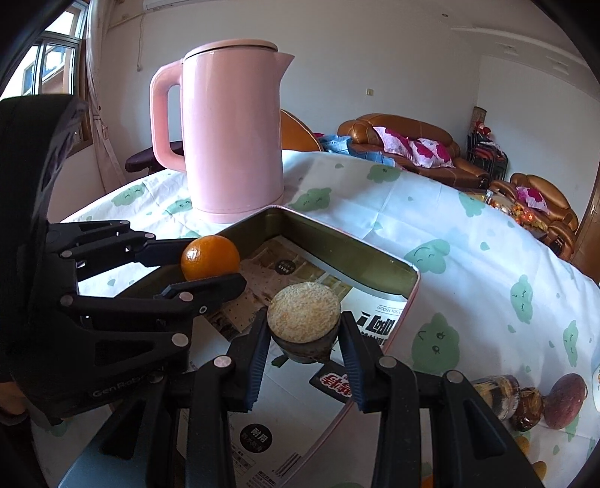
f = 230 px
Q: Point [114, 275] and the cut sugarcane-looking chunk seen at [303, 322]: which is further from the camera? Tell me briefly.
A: The farther one is point [114, 275].
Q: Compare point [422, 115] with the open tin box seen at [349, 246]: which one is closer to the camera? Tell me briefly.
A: The closer one is the open tin box seen at [349, 246].
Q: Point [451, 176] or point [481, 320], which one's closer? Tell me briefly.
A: Point [481, 320] sits closer.
